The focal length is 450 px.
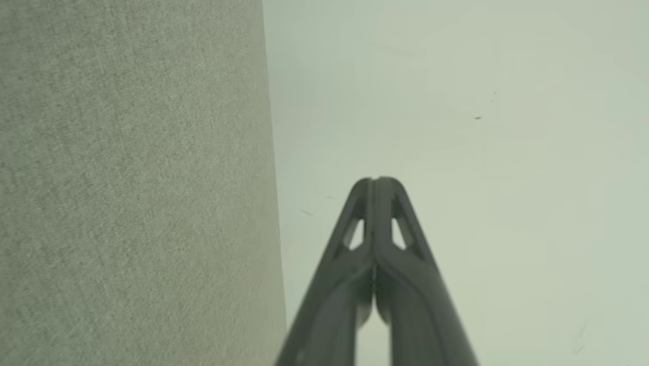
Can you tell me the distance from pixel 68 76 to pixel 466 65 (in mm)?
468

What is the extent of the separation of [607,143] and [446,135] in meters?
0.201

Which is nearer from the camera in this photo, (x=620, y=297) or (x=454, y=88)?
(x=454, y=88)

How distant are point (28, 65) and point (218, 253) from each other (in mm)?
174

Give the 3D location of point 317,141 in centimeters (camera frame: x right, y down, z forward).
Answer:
(-1.2, -5.9, 62.7)

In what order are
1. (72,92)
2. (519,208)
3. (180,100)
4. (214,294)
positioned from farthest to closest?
(519,208) → (214,294) → (180,100) → (72,92)

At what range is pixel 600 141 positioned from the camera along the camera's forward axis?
524 millimetres

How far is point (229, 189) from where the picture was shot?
0.958ft

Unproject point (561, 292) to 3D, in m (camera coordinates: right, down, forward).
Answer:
(0.357, 0.167, 0.656)

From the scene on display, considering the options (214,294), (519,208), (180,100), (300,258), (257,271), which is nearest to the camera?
(180,100)

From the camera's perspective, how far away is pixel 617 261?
60.4 centimetres

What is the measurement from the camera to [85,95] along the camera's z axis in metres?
0.157

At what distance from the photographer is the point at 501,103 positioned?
53.8 cm

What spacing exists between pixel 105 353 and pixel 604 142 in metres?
0.561

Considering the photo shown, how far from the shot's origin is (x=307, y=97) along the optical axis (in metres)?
0.589

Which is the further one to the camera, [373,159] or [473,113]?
[373,159]

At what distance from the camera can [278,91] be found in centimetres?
58.9

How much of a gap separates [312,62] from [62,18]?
1.430 feet

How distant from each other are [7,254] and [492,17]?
500mm

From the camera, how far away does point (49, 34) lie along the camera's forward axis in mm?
139

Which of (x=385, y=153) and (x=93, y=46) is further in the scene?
(x=385, y=153)

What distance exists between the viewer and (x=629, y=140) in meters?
0.513

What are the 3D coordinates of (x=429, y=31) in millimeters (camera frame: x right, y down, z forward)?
(125, -182, 513)
